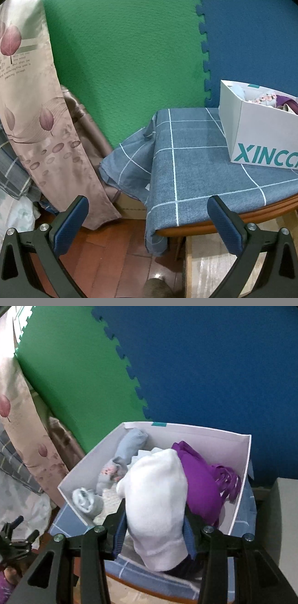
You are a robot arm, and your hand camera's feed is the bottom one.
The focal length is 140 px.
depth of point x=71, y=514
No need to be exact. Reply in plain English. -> Roughly 32 cm from the viewpoint.
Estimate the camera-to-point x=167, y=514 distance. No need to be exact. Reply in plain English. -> Close to 9 cm.
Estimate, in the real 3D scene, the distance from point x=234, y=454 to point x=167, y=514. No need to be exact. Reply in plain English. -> Around 20 cm, point to point.
